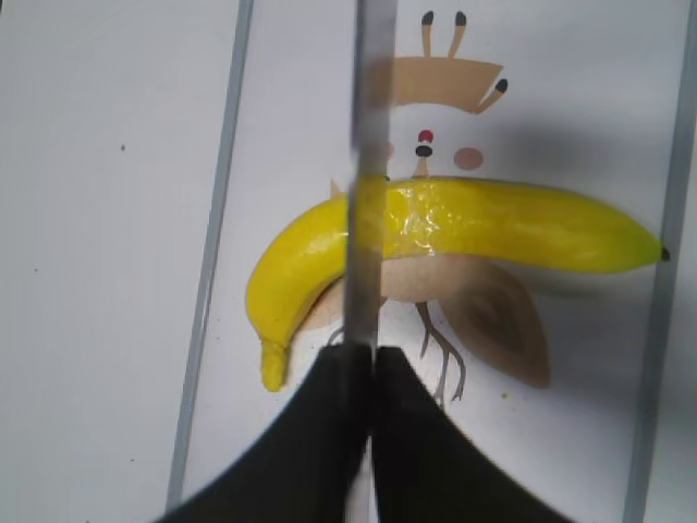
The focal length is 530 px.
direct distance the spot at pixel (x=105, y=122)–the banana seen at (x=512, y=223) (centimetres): 23
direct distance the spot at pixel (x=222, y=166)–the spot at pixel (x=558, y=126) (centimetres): 17
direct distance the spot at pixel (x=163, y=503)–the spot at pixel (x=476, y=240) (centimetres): 23
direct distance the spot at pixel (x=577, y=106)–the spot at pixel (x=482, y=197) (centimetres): 6
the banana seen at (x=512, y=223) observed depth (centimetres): 22
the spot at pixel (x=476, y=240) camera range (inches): 9
